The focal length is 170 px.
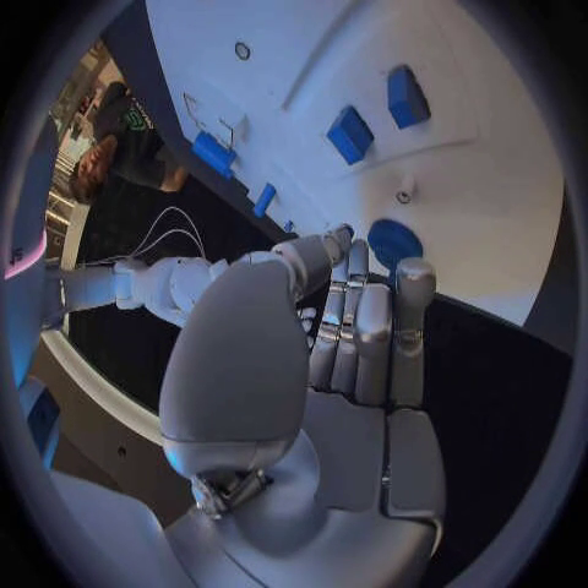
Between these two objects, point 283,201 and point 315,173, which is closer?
point 315,173

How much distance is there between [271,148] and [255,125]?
0.026 metres

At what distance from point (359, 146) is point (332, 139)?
0.015 metres

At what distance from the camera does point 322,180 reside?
0.143m

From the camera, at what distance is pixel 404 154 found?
69 millimetres

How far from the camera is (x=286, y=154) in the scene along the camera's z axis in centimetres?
14.0

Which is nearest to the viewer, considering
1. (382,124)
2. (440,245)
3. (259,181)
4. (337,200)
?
(382,124)

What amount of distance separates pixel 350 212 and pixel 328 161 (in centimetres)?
5.5

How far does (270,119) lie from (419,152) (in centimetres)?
11.5

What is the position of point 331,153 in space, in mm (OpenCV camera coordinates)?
(28, -86, 107)

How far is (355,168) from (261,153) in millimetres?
114

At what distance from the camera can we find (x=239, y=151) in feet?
0.600

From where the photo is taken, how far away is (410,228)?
0.381ft

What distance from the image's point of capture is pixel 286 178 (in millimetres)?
177

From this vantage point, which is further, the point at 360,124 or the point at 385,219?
the point at 385,219

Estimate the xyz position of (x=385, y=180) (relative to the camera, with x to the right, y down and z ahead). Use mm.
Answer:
(64, -65, 97)

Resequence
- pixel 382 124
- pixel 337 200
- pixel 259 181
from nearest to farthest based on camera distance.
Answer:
pixel 382 124, pixel 337 200, pixel 259 181

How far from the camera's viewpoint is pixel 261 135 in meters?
0.133

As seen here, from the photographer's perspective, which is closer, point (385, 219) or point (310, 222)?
point (385, 219)

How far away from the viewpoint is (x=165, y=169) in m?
0.666

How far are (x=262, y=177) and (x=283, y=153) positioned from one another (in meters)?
0.078

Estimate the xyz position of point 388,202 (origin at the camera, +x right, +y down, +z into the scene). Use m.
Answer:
(0.075, -0.058, 0.112)

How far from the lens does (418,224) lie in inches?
4.19
